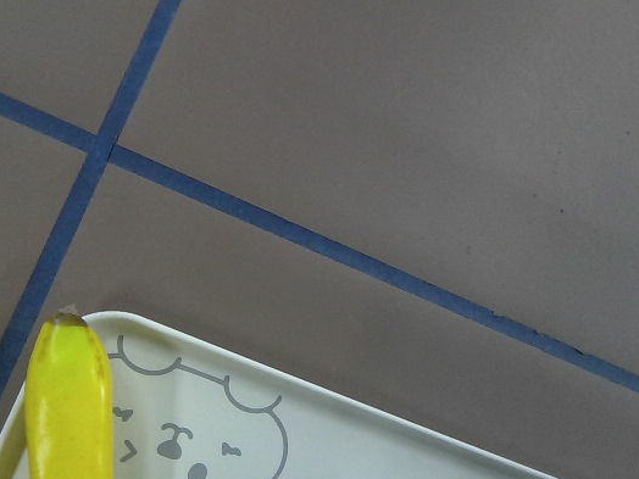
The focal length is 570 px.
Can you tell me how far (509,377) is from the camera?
33.3 centimetres

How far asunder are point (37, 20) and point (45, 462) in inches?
7.98

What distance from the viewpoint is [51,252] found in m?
0.259

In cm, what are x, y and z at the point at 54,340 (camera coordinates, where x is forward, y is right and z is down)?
(22.2, -10.6, 4.1)

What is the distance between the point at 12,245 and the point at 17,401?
70 mm

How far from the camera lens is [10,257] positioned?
0.831ft

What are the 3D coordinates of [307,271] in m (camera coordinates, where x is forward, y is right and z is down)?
(0.300, -0.006, 0.017)

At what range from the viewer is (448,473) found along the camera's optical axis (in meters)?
0.311

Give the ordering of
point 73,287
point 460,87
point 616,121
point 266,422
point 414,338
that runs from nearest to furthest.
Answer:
1. point 73,287
2. point 266,422
3. point 414,338
4. point 460,87
5. point 616,121

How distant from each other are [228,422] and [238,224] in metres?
0.099

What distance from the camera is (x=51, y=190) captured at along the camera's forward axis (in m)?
0.263

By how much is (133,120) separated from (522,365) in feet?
0.840

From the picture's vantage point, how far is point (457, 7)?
0.350 meters

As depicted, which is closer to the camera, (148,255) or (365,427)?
(148,255)

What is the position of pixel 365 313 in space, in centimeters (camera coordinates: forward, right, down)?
(30.8, 2.5, 4.0)

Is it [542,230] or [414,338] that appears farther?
[542,230]

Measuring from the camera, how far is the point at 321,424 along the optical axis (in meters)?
0.291

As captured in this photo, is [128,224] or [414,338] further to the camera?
[414,338]

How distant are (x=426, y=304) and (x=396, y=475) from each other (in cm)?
9.4

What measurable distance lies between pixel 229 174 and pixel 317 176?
0.048 meters

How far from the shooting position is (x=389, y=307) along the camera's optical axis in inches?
12.33

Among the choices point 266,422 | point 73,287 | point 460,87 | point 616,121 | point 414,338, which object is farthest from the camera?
point 616,121

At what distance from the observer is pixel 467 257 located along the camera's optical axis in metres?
0.333
